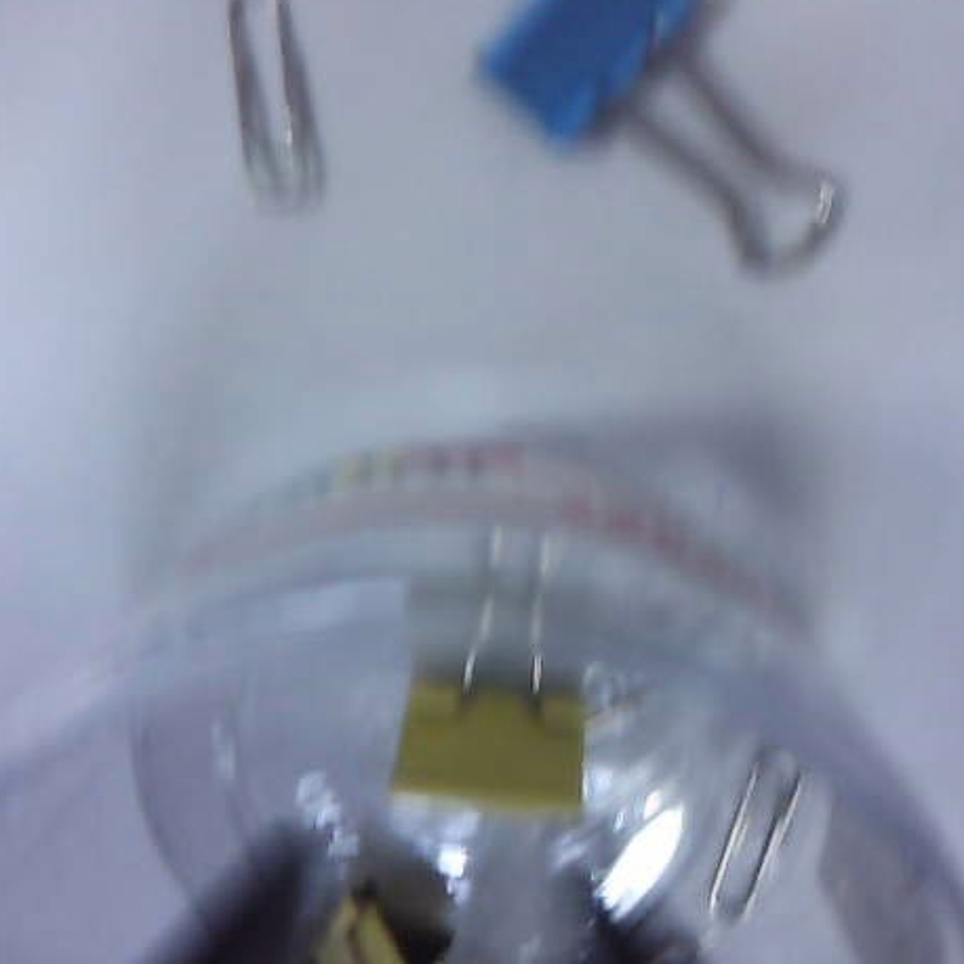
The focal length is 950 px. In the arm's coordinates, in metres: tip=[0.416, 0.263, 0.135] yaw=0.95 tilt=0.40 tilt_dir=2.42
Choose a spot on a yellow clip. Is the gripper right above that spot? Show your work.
Yellow clip: at (493, 748)
Where the gripper would land: (469, 678)
Offset right in the picture ≈ 0.004 m
Offset up in the picture ≈ -0.007 m
Picture right, in the arm's axes = (cos(yaw), sin(yaw)) = (cos(0.95), sin(0.95)) = (0.582, 0.813)
Picture up, in the arm's axes = (-sin(yaw), cos(yaw)) = (-0.813, 0.582)
Move = offset right × picture right + offset up × picture up = 0.004 × (0.582, 0.813) + (-0.007) × (-0.813, 0.582) = (0.008, -0.001) m
Goal = tip + move = (0.416, 0.263) + (0.008, -0.001) = (0.424, 0.262) m
Length of the move = √(0.008² + (-0.001)²) = 0.008 m
Lined up (within 0.02 m)? 0.008 < 0.02, so yes
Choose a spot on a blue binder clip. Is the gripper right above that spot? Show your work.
Blue binder clip: at (615, 15)
Where the gripper would land: (469, 678)
Offset right in the picture ≈ 0.018 m
Offset up in the picture ≈ 0.087 m
Picture right, in the arm's axes = (cos(yaw), sin(yaw)) = (cos(0.95), sin(0.95)) = (0.582, 0.813)
Picture up, in the arm's axes = (-sin(yaw), cos(yaw)) = (-0.813, 0.582)
Move = offset right × picture right + offset up × picture up = 0.018 × (0.582, 0.813) + 0.087 × (-0.813, 0.582) = (-0.060, 0.065) m
Goal = tip + move = (0.416, 0.263) + (-0.060, 0.065) = (0.356, 0.328) m
Length of the move = √((-0.060)² + 0.065²) = 0.088 m
Lined up (within 0.02 m)? 0.088 ≥ 0.02, so no
